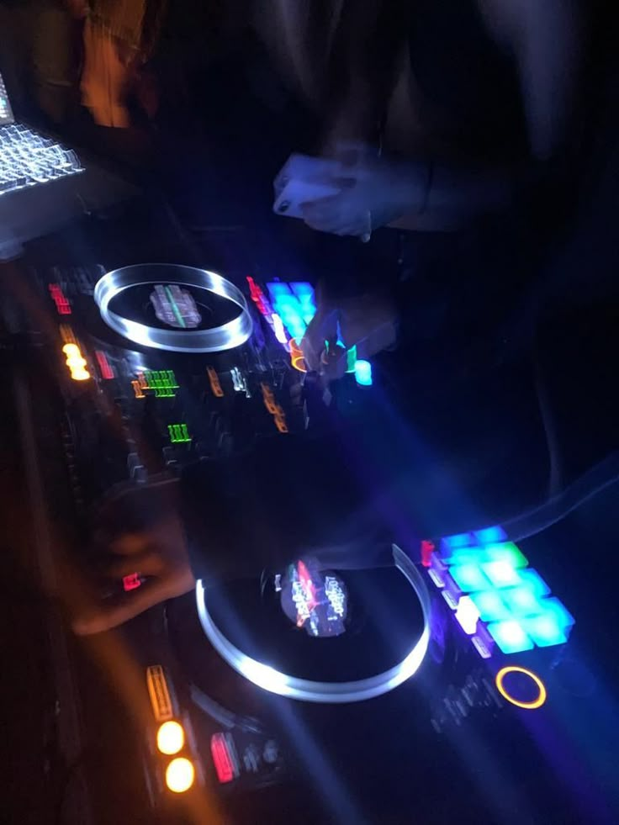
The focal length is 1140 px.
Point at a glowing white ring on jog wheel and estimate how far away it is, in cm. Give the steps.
Pixel: (324, 688)
Endpoints: (230, 664), (428, 642)
Size in the image = √((428 - 230)² + (664 - 642)²) = 199 px
Physical size ≈ 13.0 cm
Depth = focal length × physical size / size in the image = 1140 × 13.0 / 199 = 74.5 cm
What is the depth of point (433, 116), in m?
1.000
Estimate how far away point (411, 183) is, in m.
0.970
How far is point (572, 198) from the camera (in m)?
0.923
